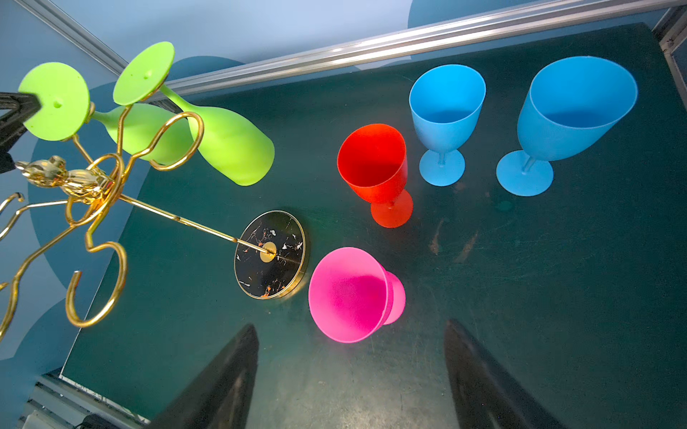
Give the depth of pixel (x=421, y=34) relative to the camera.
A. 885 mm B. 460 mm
B. 460 mm

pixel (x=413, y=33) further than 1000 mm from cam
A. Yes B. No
B. No

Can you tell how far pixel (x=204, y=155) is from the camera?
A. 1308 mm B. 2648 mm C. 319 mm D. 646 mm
C. 319 mm

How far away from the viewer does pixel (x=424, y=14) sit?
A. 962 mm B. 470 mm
B. 470 mm

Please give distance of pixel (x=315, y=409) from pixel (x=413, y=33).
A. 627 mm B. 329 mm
A. 627 mm

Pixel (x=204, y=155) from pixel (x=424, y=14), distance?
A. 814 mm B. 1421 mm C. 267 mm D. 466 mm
D. 466 mm

